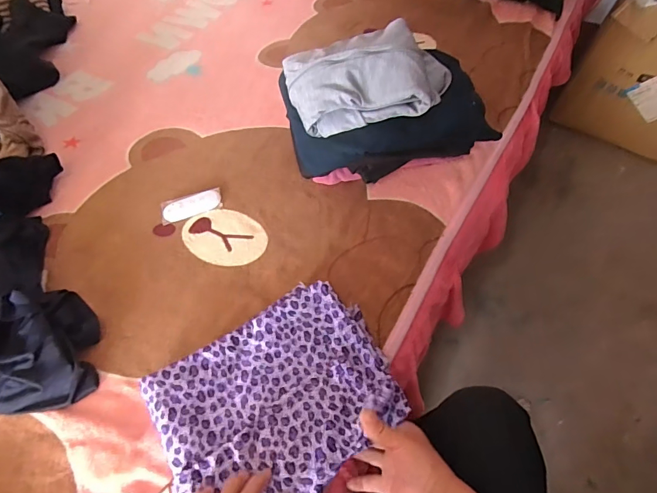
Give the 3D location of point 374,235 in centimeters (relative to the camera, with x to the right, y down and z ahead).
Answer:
(7.0, -1.8, 64.1)

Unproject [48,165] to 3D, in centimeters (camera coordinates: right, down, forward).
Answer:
(-48.0, -14.1, 71.2)

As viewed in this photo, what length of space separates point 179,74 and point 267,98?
22.4 cm

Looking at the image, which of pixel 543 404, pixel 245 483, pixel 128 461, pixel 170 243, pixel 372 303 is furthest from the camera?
pixel 543 404

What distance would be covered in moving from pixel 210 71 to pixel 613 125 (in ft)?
3.57

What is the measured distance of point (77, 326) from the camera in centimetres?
56.9

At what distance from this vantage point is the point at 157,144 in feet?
2.58

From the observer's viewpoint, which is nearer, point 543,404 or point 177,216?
point 177,216

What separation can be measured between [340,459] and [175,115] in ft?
2.29

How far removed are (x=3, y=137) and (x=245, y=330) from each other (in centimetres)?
59.6

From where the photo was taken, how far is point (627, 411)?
85.8cm

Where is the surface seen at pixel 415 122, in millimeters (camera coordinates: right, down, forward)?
(129, -186, 612)

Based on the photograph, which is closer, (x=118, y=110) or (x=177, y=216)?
(x=177, y=216)

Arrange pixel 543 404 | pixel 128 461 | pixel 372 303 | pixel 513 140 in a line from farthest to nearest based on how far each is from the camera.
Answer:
pixel 543 404, pixel 513 140, pixel 372 303, pixel 128 461

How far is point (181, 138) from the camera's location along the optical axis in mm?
794

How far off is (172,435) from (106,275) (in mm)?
283

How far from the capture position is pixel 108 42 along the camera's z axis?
0.95m

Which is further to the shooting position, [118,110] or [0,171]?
[118,110]

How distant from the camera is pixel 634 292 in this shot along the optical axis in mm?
994

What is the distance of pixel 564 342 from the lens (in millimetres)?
910

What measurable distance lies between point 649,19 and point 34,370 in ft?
4.38

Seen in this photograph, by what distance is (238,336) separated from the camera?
544 millimetres

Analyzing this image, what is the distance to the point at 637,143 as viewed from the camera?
3.766 feet
